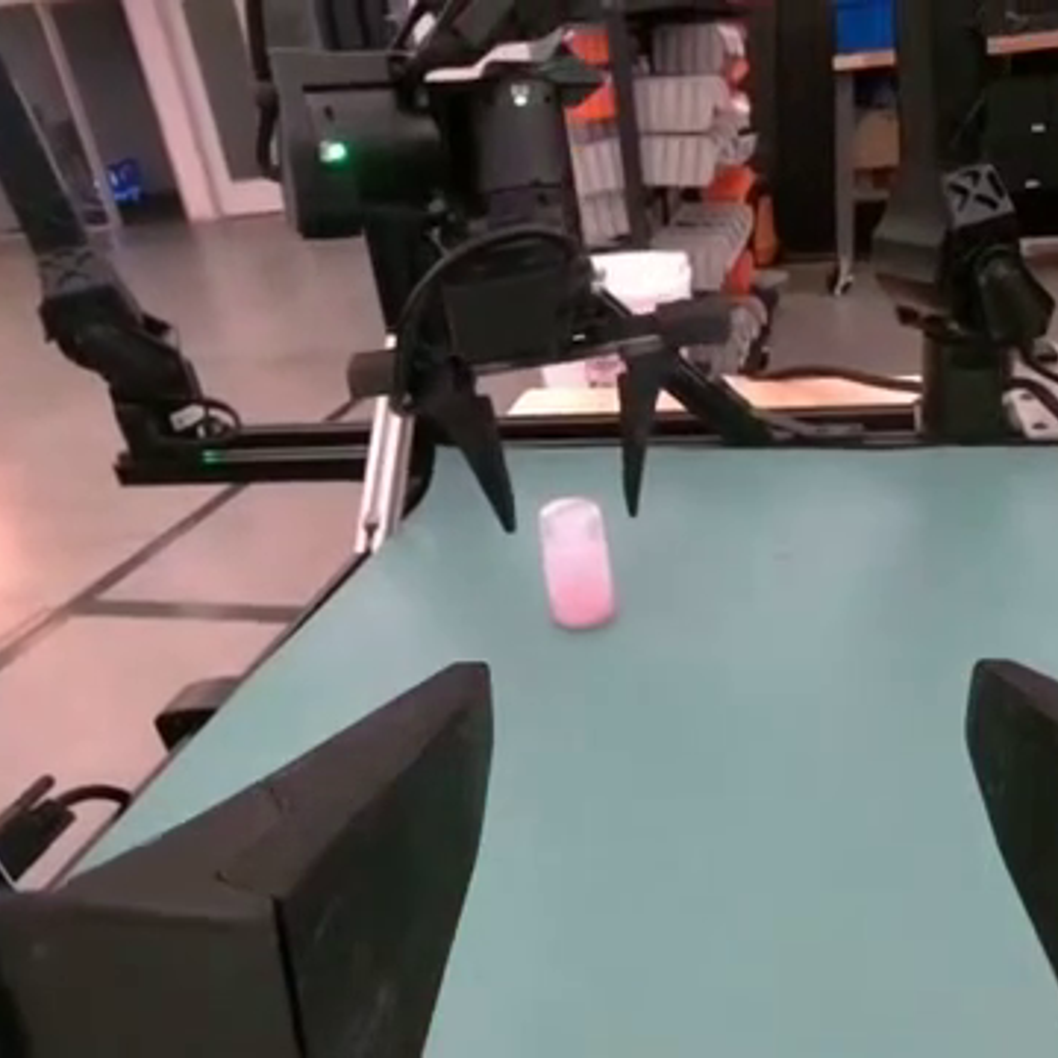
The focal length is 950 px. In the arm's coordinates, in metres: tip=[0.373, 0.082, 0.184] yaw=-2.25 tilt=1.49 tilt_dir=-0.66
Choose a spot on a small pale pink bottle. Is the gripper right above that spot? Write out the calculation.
Small pale pink bottle: at (577, 559)
Going straight down, the gripper lands: below the picture
Error right in the picture ≈ -0.060 m
Error up in the picture ≈ 0.329 m
Picture right, in the arm's axes = (cos(yaw), sin(yaw)) = (cos(-2.25), sin(-2.25)) = (-0.628, -0.778)
Picture up, in the arm's axes = (-sin(yaw), cos(yaw)) = (0.778, -0.628)
Move = error right * picture right + error up * picture up = -0.060 * (-0.628, -0.778) + 0.329 * (0.778, -0.628) = (0.294, -0.160) m
New position = tip + move = (0.373, 0.082) + (0.294, -0.160) = (0.667, -0.078) m
Length of the move = sqrt(0.294^2 + (-0.160)^2) = 0.335 m
Lined up (within 0.02 m)? 0.335 >= 0.02, so no
